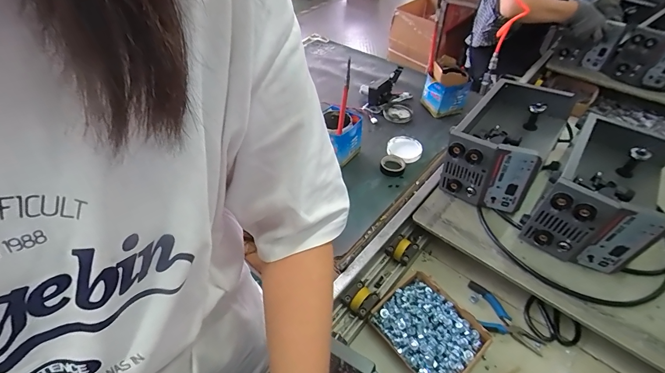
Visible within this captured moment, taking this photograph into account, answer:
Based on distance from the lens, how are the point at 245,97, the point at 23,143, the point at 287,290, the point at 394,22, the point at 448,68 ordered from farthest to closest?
the point at 394,22, the point at 448,68, the point at 287,290, the point at 245,97, the point at 23,143

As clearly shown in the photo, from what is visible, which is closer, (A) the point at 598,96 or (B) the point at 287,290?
(B) the point at 287,290

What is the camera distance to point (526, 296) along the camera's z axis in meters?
0.647

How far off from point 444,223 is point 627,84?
92.8 cm

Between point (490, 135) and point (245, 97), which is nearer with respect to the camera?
point (245, 97)

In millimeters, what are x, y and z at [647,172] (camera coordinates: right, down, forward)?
(628, -27, 654)

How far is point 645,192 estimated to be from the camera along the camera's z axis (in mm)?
668

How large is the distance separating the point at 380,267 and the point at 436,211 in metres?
0.176

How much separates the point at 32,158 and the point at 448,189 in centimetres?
70.1

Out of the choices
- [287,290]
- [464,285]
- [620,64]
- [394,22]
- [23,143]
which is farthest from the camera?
[394,22]

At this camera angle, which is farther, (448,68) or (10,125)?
(448,68)

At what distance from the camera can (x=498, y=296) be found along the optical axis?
2.134 feet

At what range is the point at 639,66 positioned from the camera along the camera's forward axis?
105.1 cm

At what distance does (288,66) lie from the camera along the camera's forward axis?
234 mm

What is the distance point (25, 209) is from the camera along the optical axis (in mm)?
158

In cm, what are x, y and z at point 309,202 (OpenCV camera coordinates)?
(-2.0, 1.4, 29.7)

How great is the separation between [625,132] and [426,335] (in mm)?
571

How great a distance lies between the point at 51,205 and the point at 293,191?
6.01 inches

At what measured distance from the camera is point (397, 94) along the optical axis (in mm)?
1011

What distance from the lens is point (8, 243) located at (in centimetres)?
15.9

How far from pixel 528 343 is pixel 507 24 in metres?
0.824

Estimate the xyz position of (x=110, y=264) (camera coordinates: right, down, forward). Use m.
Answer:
(-0.126, 0.044, 0.187)

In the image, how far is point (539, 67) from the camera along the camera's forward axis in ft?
3.740
